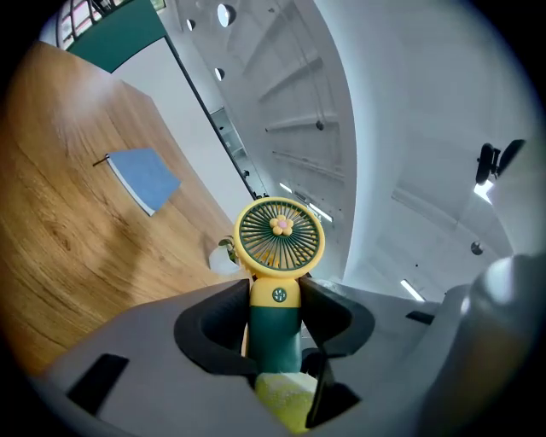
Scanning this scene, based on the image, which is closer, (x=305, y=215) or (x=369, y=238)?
(x=305, y=215)

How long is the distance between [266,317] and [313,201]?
5365mm

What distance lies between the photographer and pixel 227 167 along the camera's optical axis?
74.4 cm

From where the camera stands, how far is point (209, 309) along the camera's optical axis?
0.162 feet

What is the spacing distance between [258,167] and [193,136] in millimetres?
5933

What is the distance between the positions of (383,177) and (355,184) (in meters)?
0.828

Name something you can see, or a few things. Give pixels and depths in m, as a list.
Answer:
- grille [279, 230]: 0.101 m

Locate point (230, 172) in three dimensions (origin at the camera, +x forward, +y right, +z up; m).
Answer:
(0.769, -0.261, 0.281)

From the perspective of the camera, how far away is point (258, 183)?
6.637m

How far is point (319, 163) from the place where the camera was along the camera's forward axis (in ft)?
12.212

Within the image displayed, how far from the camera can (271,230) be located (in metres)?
0.102

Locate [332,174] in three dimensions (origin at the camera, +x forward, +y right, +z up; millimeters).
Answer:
(3470, 1746, 1251)

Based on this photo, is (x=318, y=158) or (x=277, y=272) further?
(x=318, y=158)

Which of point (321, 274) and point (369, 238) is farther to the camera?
point (321, 274)

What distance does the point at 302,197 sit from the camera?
5.488m

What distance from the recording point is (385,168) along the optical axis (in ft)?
5.330

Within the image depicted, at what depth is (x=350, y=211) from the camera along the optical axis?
1901mm

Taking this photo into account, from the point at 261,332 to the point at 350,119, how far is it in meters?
1.648
